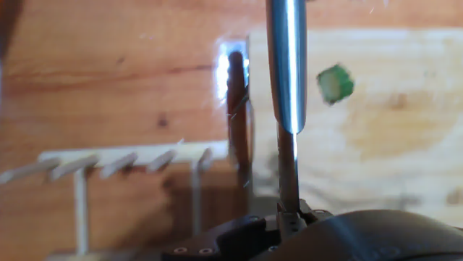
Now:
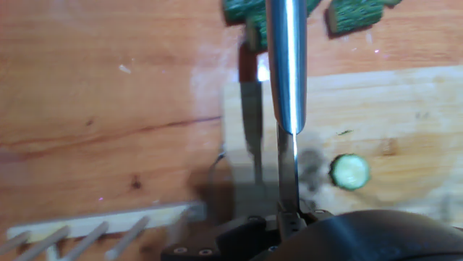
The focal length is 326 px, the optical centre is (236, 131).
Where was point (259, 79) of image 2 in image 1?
hidden
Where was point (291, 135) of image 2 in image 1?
moved
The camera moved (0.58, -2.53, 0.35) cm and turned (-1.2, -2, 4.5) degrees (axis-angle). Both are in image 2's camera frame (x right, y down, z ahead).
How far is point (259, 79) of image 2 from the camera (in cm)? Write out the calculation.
Same point in image 1: hidden, so can't triangulate
Depth by eye ≈ 37.3 cm
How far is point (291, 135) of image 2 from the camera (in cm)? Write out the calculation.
Same point in image 1: it moved, so can't triangulate
Depth by eye ≈ 17.7 cm
